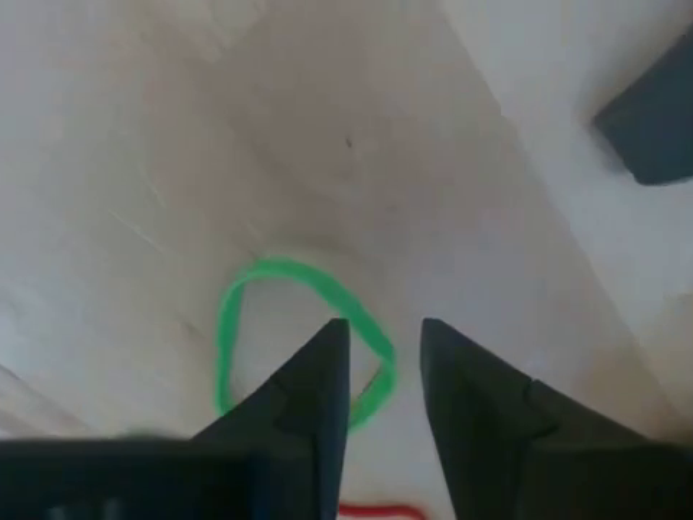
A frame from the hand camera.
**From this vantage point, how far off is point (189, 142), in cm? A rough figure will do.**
10 cm

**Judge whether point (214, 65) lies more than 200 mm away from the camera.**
no

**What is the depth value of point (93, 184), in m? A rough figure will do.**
0.10 m

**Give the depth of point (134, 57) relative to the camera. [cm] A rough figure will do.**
9 cm

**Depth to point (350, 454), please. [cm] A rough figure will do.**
15 cm

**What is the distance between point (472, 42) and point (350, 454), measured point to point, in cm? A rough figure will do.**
12 cm

